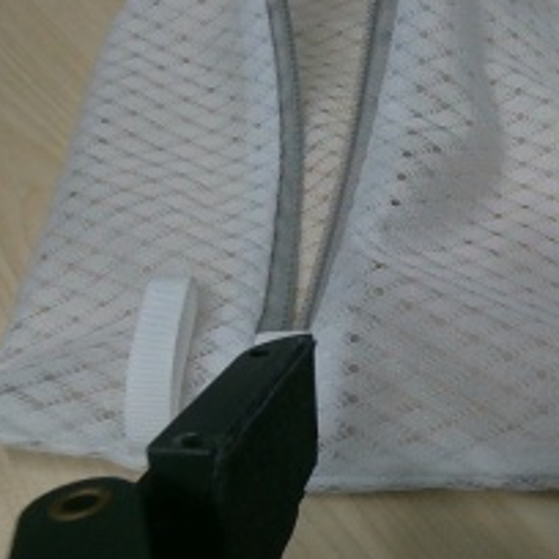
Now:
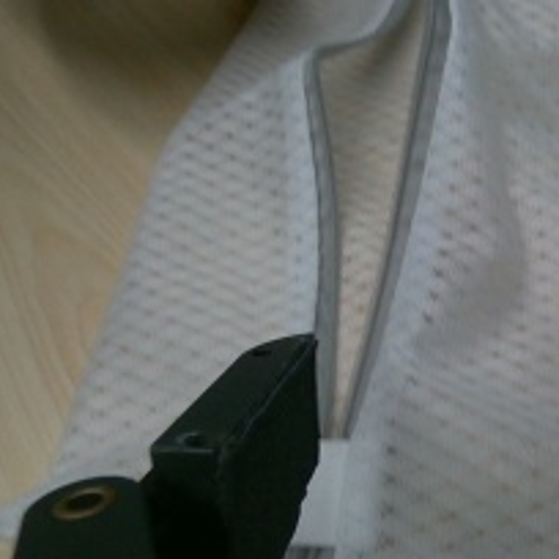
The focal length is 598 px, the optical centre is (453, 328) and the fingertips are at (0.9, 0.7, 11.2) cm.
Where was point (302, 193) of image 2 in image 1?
[261, 73]
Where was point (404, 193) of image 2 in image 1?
[369, 70]
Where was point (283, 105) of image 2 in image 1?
out of view
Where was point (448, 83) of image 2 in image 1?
out of view
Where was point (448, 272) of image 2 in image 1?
[417, 154]
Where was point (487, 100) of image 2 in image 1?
out of view
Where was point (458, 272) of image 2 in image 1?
[429, 154]
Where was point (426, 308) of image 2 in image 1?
[393, 192]
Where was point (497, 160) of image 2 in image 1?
[472, 35]
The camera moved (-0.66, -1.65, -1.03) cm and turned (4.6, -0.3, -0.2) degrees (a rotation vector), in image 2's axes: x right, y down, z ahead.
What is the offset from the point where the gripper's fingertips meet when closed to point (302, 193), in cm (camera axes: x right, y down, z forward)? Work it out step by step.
In image 1: (261, 73)
Lens distortion: small
With the camera's turn undone = (261, 73) rotated by (-4.6, 0.3, 0.2) degrees = (271, 128)
Shift in y = 128 - 193 = -65 px
Pixels from centre = 128 - 328 = -200 px
Depth = (focal length · move down - pixels from centre · move ahead) / shift = (598 · (-1.65) - (-200) · (-1.03)) / (-65) = (-986.7 - 206) / (-65) = -1192.7 / (-65) = 18.3 cm
Right of the camera = (x - centre x) · depth / focal length = (302 - 453) · 18.3 / 598 = -4.6 cm
Down from the camera = (y - centre y) · depth / focal length = (193 - 328) · 18.3 / 598 = -4.1 cm
From the fingertips = (right, down, depth) - fingertips = (-4.6, -4.1, 18.3) - (0.9, 0.7, 11.2) = (-5.5, -4.8, 7.1) cm
Would closing now pinch that exact spot? no
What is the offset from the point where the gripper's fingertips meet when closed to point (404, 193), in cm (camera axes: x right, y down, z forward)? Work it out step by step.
In image 1: (369, 70)
Lens distortion: small
With the camera's turn undone = (369, 70) rotated by (-4.6, 0.3, 0.2) degrees = (375, 125)
Shift in y = 125 - 193 = -68 px
Pixels from centre = 125 - 328 = -203 px
Depth = (focal length · move down - pixels from centre · move ahead) / shift = (598 · (-1.65) - (-203) · (-1.03)) / (-68) = (-986.7 - 209.09) / (-68) = -1195.79 / (-68) = 17.6 cm
Right of the camera = (x - centre x) · depth / focal length = (404 - 453) · 17.6 / 598 = -1.4 cm
Down from the camera = (y - centre y) · depth / focal length = (193 - 328) · 17.6 / 598 = -4.0 cm
From the fingertips = (right, down, depth) - fingertips = (-1.4, -4.0, 17.6) - (0.9, 0.7, 11.2) = (-2.3, -4.7, 6.4) cm
Would closing now pinch that exact spot? no
